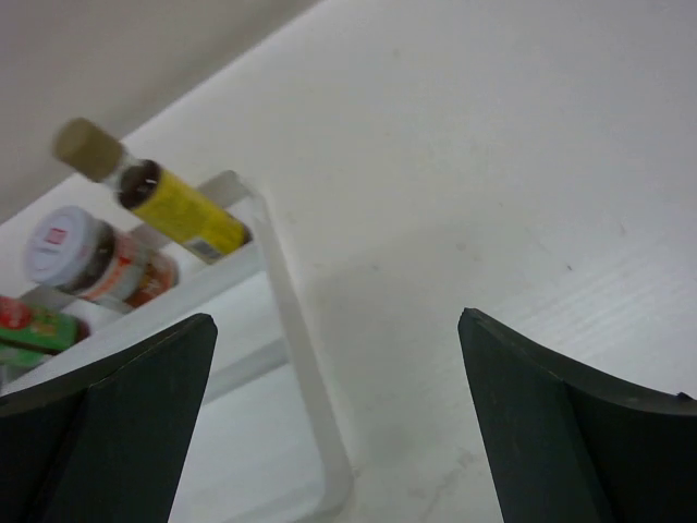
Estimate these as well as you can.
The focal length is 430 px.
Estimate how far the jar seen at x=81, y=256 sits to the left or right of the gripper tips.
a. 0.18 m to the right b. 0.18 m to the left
b.
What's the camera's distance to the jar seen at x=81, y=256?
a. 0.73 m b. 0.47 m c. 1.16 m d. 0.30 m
d.
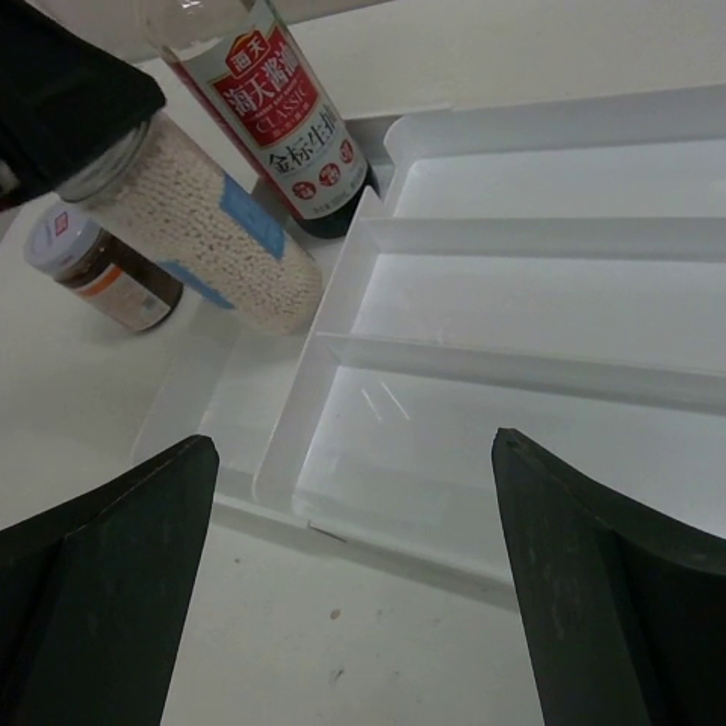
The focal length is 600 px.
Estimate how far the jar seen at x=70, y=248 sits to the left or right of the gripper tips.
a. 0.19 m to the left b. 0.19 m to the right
a.
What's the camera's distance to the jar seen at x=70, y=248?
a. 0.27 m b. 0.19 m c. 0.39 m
c.
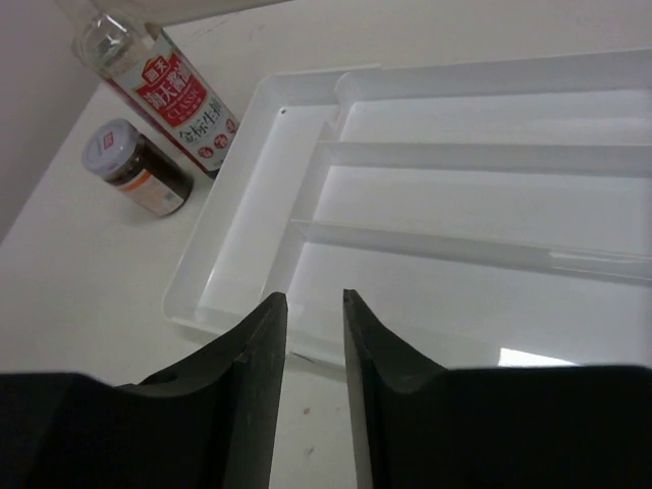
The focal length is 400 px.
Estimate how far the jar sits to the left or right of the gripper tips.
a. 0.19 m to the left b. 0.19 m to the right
a.
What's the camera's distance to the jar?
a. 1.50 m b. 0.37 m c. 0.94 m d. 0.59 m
b.
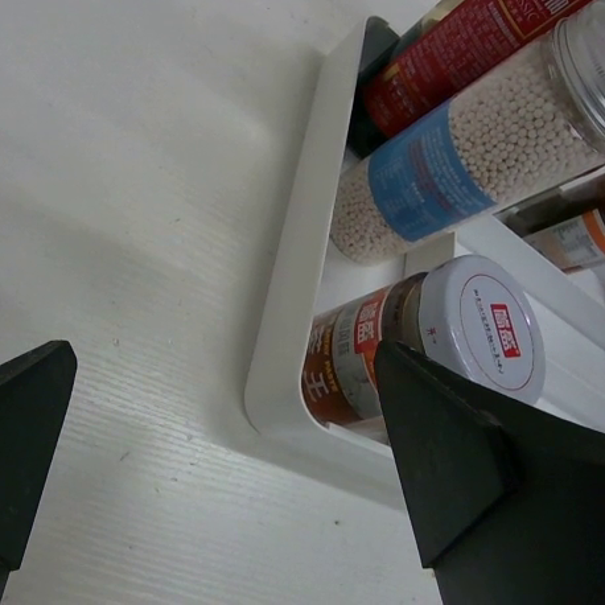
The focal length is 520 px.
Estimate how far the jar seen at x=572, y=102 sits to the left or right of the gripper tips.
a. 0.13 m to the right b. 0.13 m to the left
a.
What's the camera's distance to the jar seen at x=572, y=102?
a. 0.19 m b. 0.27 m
a.
